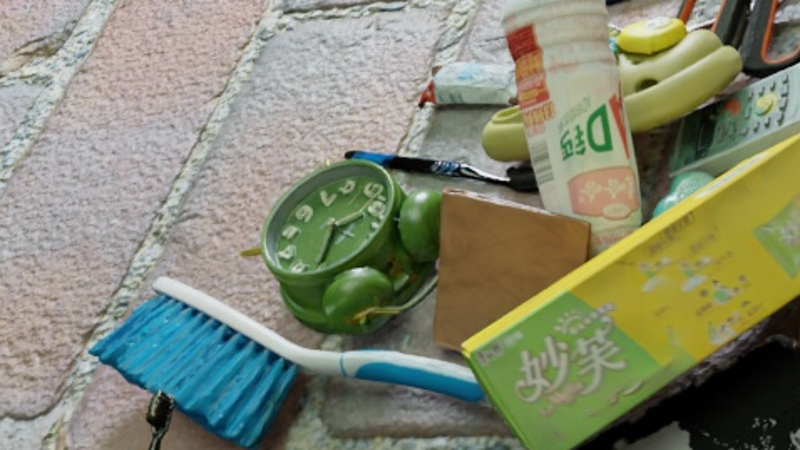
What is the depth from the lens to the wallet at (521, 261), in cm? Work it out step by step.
Edges: (457, 191), (457, 351)
Physical size parallel to the image plane ≈ 9.8 cm
Size in the image = 351 - 191 = 160 px
Focal length ≈ 1540 px
Distance = focal length · physical size / size in the image = 1540 · 9.8 / 160 = 94.3 cm
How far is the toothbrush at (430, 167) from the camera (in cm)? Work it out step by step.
Edges: (345, 157), (533, 174)
Physical size parallel to the image plane ≈ 13.5 cm
Size in the image = √((533 - 345)² + (174 - 157)²) = 189 px
Distance = focal length · physical size / size in the image = 1540 · 13.5 / 189 = 110.0 cm
